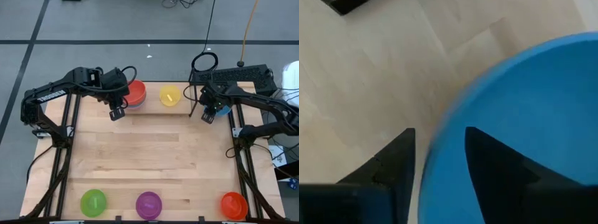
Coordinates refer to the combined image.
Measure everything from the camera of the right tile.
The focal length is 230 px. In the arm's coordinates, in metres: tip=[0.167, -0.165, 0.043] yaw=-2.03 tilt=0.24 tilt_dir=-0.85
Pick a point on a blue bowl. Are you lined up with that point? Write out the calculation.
Blue bowl: pixel (545, 131)
Spot straight below the gripper: (425, 113)
Offset right in the image ≈ 0.076 m
Offset up in the image ≈ -0.009 m
Image right, in the arm's axes = (cos(yaw), sin(yaw)) = (cos(-2.03), sin(-2.03)) = (-0.443, -0.896)
Image up, in the arm's axes = (-sin(yaw), cos(yaw)) = (0.896, -0.443)
Move = offset right × image right + offset up × image up = 0.076 × (-0.443, -0.896) + (-0.009) × (0.896, -0.443) = (-0.042, -0.064) m
Goal = tip + move = (0.167, -0.165) + (-0.042, -0.064) = (0.125, -0.229) m
Distance to move = √((-0.042)² + (-0.064)²) = 0.077 m
Lined up (within 0.02 m)? 0.077 ≥ 0.02, so no
